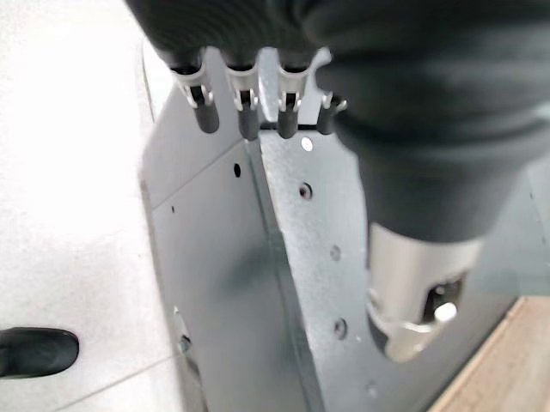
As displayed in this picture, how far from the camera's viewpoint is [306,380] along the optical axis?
0.592 feet

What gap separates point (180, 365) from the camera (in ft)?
1.765

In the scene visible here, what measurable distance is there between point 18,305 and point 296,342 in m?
0.491

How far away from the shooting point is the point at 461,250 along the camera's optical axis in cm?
6.3

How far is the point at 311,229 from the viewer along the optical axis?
19.5 centimetres

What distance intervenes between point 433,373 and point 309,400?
0.137 metres

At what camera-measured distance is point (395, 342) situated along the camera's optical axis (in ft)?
0.278

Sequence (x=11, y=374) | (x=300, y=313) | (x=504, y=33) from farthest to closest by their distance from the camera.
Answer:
1. (x=11, y=374)
2. (x=300, y=313)
3. (x=504, y=33)

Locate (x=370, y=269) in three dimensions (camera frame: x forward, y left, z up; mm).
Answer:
(81, -27, -15)

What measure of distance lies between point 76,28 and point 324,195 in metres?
0.658

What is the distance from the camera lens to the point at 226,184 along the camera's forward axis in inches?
9.17

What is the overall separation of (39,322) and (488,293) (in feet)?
2.187

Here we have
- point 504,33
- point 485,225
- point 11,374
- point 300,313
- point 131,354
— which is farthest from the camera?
point 131,354

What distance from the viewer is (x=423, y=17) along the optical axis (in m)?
0.041

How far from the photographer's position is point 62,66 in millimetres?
509

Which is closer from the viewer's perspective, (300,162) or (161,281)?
(300,162)

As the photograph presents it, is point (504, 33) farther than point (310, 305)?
No

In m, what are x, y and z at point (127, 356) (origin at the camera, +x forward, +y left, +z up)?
(0.493, 0.281, -0.250)

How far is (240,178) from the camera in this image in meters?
0.211

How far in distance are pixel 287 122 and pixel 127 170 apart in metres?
0.490

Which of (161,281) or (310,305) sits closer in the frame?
(310,305)

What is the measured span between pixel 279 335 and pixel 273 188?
10.7 cm

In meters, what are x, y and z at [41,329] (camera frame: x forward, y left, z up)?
(0.420, 0.376, -0.172)
